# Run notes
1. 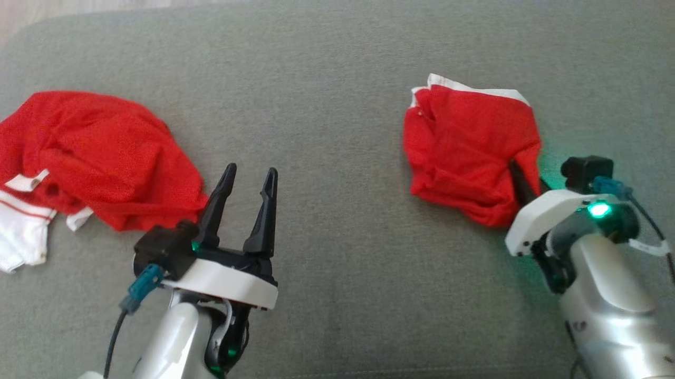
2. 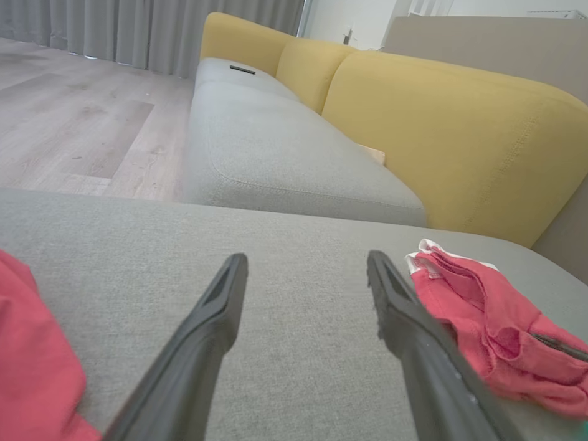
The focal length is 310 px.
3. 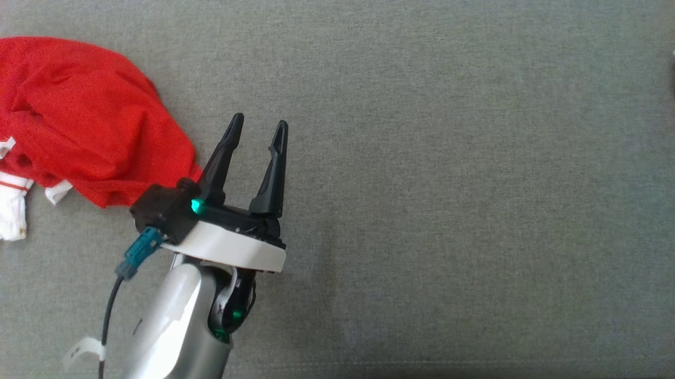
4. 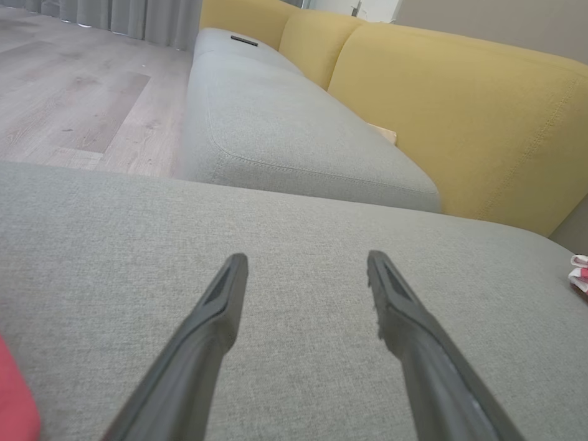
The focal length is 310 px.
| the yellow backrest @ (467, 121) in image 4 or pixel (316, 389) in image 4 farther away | the yellow backrest @ (467, 121) in image 4 |
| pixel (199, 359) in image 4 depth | 7 centimeters |
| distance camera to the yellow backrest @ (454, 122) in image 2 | 78 centimeters |
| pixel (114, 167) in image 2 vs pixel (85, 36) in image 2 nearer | pixel (114, 167) in image 2 |
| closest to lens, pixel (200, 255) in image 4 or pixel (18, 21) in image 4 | pixel (200, 255) in image 4 |
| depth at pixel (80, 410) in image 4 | 12 centimeters |
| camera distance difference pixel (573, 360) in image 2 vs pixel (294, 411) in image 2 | 3 centimeters |
